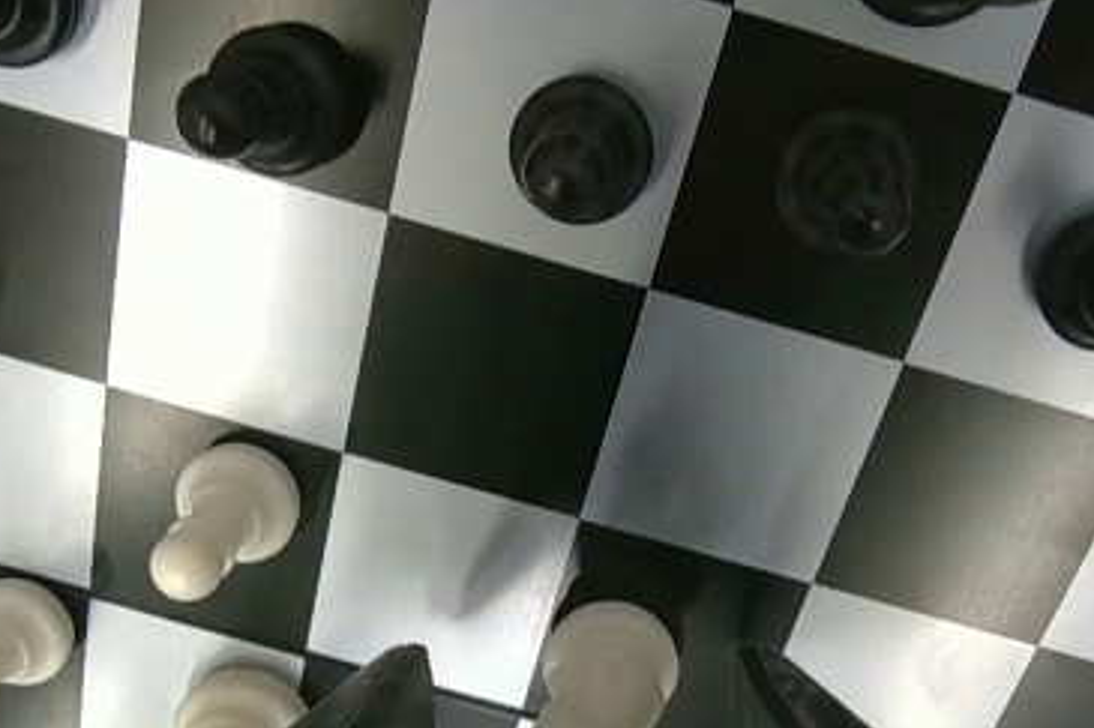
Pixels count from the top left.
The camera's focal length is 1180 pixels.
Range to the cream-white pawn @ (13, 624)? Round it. 16cm
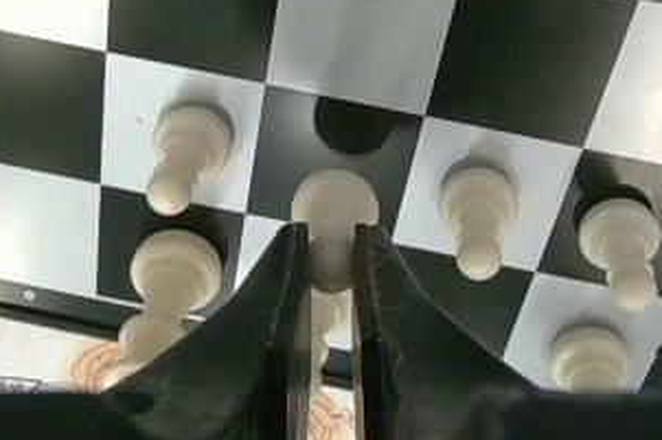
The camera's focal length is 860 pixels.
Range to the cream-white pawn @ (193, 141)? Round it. 17cm
